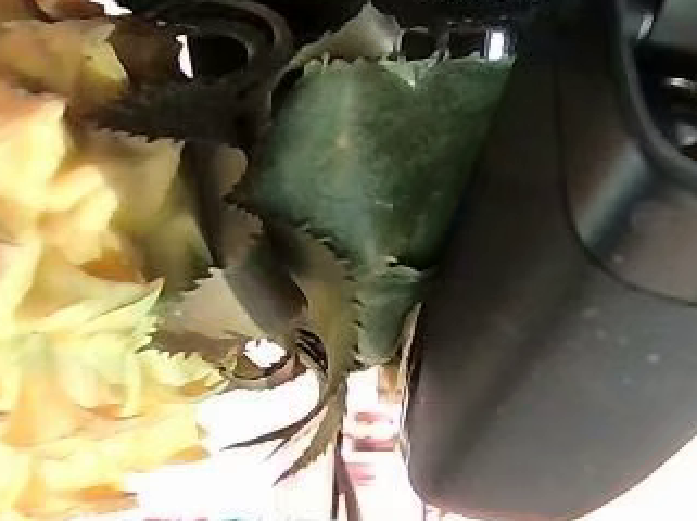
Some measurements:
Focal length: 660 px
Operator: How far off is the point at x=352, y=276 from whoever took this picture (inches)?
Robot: About 3 in from the camera.
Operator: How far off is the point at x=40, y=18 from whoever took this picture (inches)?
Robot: About 3 in from the camera.
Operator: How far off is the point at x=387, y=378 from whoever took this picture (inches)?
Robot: About 4 in from the camera.
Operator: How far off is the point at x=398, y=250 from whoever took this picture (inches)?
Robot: About 3 in from the camera.
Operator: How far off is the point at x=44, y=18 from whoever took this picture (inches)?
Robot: About 3 in from the camera.
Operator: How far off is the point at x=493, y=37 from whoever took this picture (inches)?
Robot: About 3 in from the camera.
